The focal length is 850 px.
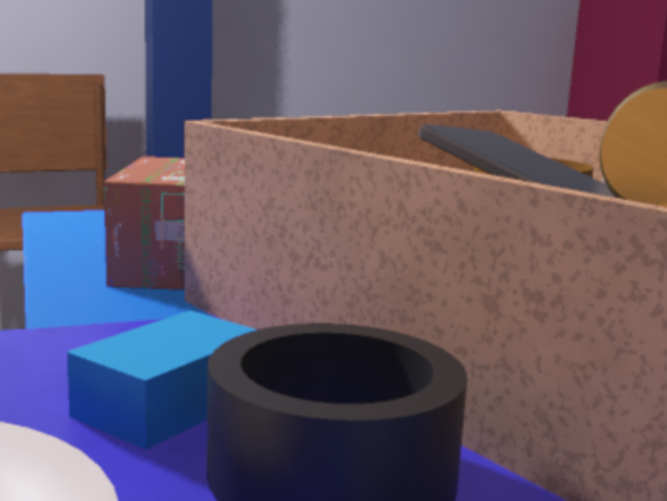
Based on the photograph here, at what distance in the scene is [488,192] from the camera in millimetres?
351

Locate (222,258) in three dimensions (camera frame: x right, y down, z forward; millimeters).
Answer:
(-69, 5, 521)

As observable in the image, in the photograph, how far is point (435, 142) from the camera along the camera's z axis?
19.79 inches

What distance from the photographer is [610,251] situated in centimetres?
31.0

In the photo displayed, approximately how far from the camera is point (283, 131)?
1.900 ft

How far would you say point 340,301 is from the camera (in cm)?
43.5

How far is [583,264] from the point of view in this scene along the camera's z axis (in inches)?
12.59

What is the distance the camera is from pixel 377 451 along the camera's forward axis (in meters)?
0.292

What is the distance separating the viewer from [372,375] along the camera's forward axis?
1.225ft

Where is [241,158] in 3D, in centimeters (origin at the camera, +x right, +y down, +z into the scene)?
(-5.4, -5.3, 49.2)

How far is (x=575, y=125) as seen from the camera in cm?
66.0
